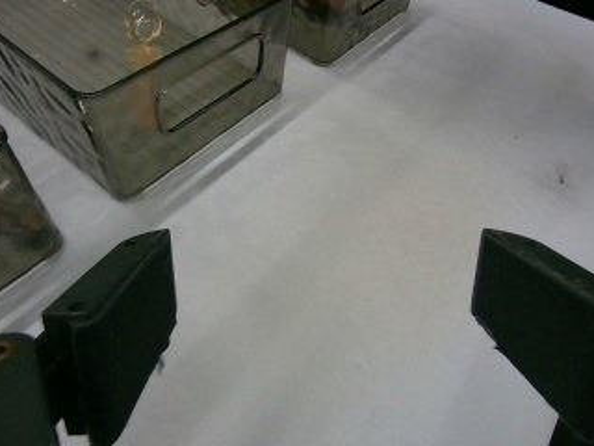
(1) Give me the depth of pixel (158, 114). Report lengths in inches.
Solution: Its depth is about 8.2 in.
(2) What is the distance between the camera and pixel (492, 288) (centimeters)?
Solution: Close to 9.2 cm.
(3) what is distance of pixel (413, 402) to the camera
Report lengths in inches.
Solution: 7.5 in or so.
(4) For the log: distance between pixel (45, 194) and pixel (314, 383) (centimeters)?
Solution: Around 18.5 cm, point to point.
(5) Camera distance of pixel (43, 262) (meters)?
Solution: The depth is 0.207 m.
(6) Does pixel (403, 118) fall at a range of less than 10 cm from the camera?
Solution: nope
